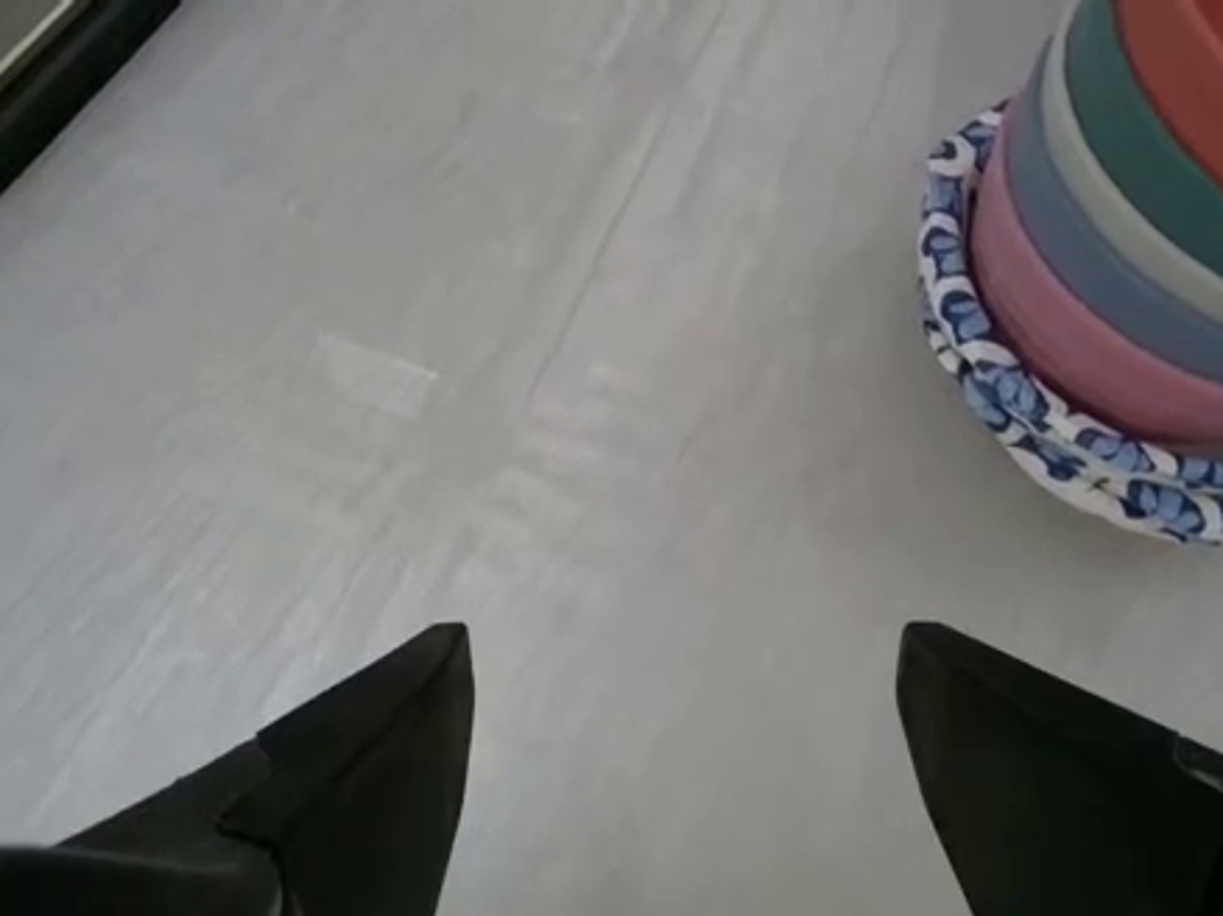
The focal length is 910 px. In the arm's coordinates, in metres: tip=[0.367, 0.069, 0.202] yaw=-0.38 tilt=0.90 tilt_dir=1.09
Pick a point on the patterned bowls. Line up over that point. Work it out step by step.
Patterned bowls: at (1154, 481)
Where the gripper would land: (569, 879)
Error right in the picture ≈ 0.135 m
Error up in the picture ≈ 0.080 m
Picture right, in the arm's axes = (cos(yaw), sin(yaw)) = (cos(-0.38), sin(-0.38)) = (0.929, -0.371)
Picture up, in the arm's axes = (-sin(yaw), cos(yaw)) = (0.371, 0.929)
Move = error right × picture right + error up × picture up = 0.135 × (0.929, -0.371) + 0.080 × (0.371, 0.929) = (0.155, 0.024) m
Target = tip + move = (0.367, 0.069) + (0.155, 0.024) = (0.522, 0.093) m
Length of the move = √(0.155² + 0.024²) = 0.157 m
Lined up before moving (within 0.02 m)? 0.157 ≥ 0.02, so no
